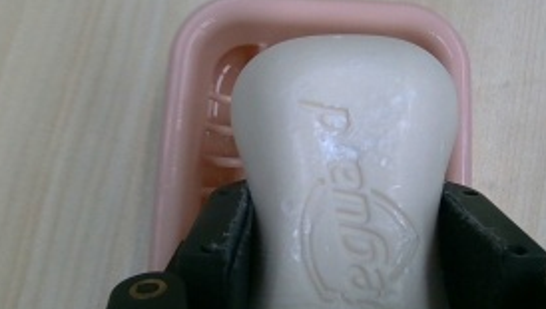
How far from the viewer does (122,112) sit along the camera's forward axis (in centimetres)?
16.1

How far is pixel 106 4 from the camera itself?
0.168m

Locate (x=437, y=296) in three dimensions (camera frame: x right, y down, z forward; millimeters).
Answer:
(30, 26, 76)

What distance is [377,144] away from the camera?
0.075 metres

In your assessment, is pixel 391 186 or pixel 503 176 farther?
pixel 503 176

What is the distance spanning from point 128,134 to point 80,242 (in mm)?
41

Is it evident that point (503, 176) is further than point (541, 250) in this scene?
Yes

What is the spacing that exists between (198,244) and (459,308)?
1.92 inches

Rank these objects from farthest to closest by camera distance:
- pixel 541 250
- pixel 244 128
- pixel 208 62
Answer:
pixel 208 62, pixel 244 128, pixel 541 250

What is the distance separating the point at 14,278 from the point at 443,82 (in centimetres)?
15.1

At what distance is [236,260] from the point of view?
0.073 meters

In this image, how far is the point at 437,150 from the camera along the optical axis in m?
0.079

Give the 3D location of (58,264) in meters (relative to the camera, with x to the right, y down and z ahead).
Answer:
(-0.074, 0.038, 0.152)

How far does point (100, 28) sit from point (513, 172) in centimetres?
15.7

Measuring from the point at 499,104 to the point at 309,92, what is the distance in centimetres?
10.3

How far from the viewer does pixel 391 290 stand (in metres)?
0.070

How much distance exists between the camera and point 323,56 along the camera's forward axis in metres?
0.081

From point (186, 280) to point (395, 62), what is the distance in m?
0.053

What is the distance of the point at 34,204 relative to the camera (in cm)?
15.7

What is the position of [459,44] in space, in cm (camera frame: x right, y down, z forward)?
(5.3, -3.1, 12.2)

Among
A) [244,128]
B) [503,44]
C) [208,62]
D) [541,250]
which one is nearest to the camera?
[541,250]

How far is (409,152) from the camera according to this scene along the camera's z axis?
76 millimetres

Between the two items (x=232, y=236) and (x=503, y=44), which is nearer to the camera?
(x=232, y=236)
